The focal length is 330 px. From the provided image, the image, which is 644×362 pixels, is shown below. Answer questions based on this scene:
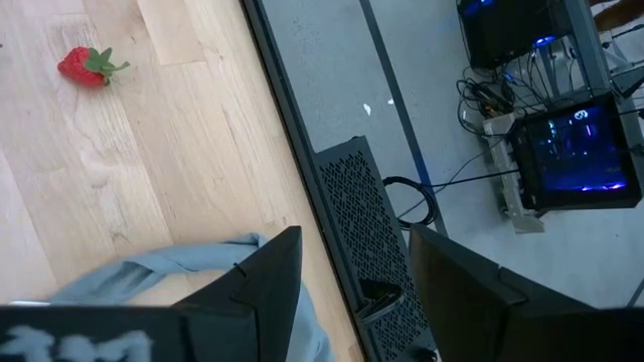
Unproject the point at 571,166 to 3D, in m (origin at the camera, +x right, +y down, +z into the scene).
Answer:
(1.386, -0.093, 1.795)

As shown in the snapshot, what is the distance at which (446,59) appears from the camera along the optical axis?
2042 millimetres

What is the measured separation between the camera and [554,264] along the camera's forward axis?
93.81 inches

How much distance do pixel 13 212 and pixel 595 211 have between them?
368.1cm

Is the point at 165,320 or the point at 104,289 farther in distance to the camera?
the point at 104,289

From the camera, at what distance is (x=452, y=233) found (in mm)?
1849

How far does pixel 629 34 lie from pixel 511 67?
1068mm

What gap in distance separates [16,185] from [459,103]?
85.05 inches

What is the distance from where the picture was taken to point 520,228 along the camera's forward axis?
2.039 metres

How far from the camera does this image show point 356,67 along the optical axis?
1.643 m

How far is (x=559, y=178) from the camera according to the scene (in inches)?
72.47

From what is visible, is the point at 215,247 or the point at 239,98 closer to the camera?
the point at 215,247

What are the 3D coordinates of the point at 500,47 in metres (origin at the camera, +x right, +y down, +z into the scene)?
(1.127, -0.855, 2.039)

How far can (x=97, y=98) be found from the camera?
0.306 meters

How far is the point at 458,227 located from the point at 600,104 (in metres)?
0.946

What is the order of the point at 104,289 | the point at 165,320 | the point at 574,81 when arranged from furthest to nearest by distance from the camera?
the point at 574,81, the point at 104,289, the point at 165,320

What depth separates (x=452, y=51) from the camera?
2087mm
